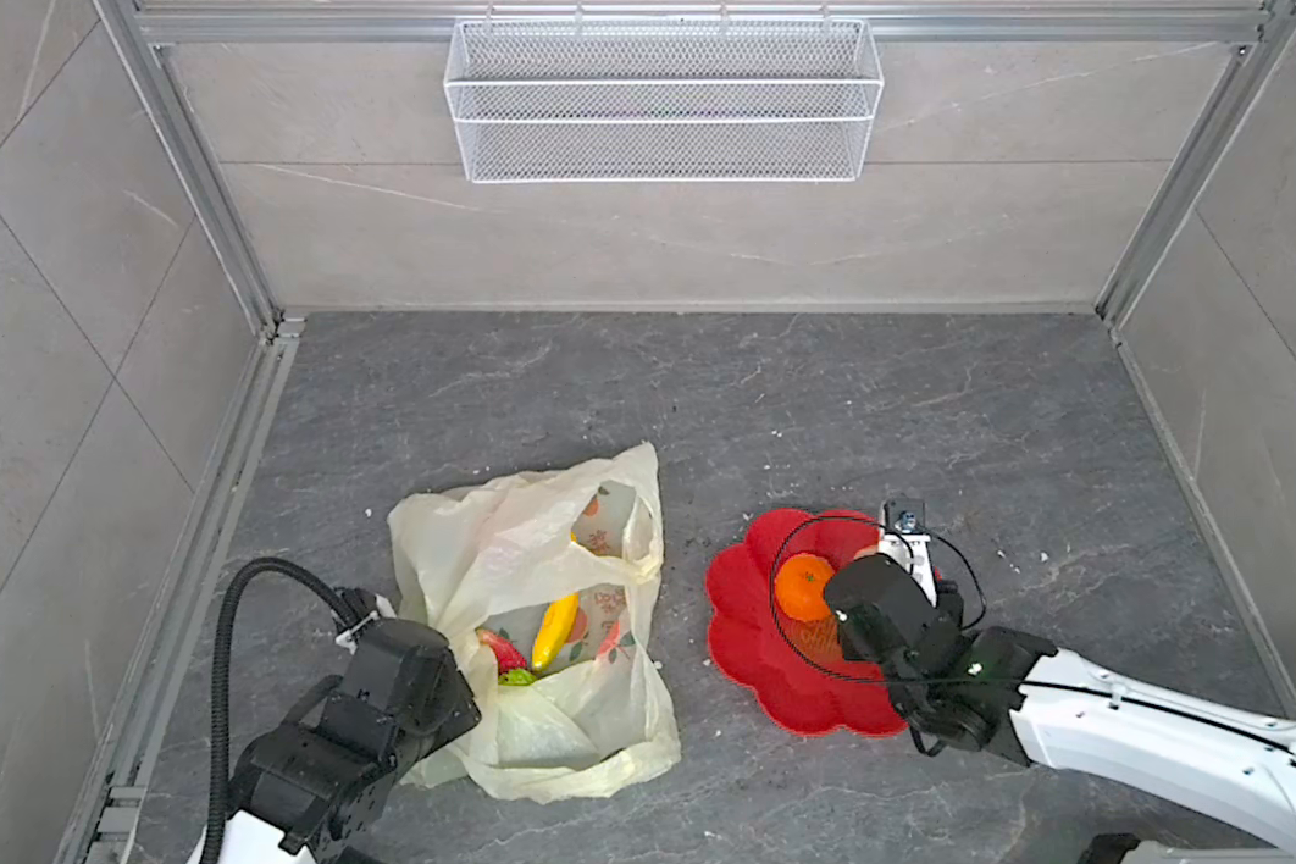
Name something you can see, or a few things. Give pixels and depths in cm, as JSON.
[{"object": "white wire mesh basket", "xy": [522, 112], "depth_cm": 95.2}, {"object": "red fake fruit", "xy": [508, 658], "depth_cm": 89.2}]
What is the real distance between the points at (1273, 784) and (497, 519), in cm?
62.3
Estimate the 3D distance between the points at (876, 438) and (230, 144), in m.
0.859
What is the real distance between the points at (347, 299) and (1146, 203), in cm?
106.7
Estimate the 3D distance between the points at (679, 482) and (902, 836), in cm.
43.0
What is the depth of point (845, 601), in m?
0.660
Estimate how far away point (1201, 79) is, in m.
1.001
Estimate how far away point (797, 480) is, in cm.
106.1
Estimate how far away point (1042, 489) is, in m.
1.052
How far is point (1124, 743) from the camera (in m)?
0.528
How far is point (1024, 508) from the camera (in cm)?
103.7
